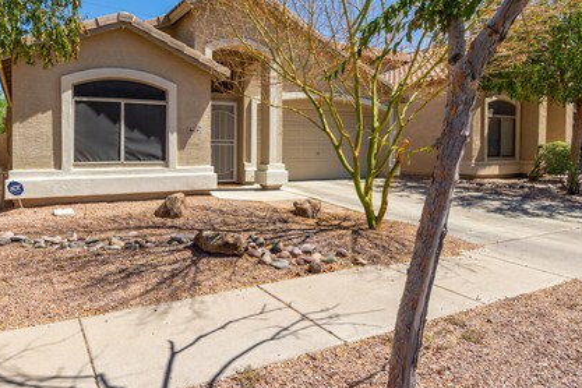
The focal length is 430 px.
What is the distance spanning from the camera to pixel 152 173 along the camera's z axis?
9740 mm

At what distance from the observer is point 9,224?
23.8 feet

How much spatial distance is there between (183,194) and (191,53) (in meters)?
3.30

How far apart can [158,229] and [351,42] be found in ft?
14.3

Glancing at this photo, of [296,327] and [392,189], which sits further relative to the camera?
[392,189]

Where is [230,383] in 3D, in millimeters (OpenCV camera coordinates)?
(-447, 1344, 3219)

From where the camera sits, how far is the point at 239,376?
130 inches

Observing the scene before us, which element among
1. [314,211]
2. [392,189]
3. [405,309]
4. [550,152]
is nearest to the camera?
[405,309]

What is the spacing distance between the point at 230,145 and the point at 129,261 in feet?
25.9

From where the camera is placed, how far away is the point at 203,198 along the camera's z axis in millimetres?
10226

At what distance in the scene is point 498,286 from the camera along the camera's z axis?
18.3 ft

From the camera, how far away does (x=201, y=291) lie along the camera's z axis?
4.89m

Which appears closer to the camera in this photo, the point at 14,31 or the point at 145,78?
the point at 14,31

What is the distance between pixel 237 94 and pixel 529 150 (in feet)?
39.0

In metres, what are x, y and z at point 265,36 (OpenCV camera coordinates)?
(-0.46, -2.79, 7.45)

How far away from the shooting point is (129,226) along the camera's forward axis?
288 inches

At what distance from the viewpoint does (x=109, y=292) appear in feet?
15.4

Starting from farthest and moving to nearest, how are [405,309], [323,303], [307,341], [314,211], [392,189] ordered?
[392,189]
[314,211]
[323,303]
[307,341]
[405,309]

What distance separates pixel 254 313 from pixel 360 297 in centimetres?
124

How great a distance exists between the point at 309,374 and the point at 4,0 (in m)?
6.24

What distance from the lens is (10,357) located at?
331cm

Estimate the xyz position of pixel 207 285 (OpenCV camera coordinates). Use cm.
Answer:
(-98, 104, 504)

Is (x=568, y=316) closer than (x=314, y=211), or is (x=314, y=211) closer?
(x=568, y=316)
